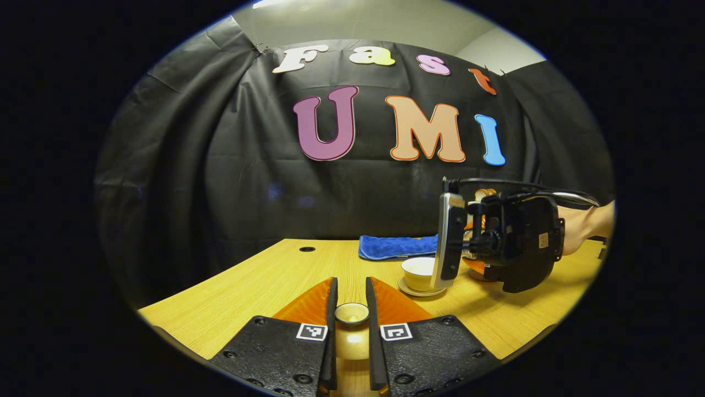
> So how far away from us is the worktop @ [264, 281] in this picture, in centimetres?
I'd say 30 centimetres.
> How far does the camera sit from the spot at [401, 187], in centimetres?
About 64 centimetres.
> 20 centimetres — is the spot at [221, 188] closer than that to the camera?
No.
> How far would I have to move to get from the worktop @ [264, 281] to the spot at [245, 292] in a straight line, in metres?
~0.06 metres
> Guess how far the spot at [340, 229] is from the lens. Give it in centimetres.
Somewhere near 68 centimetres.
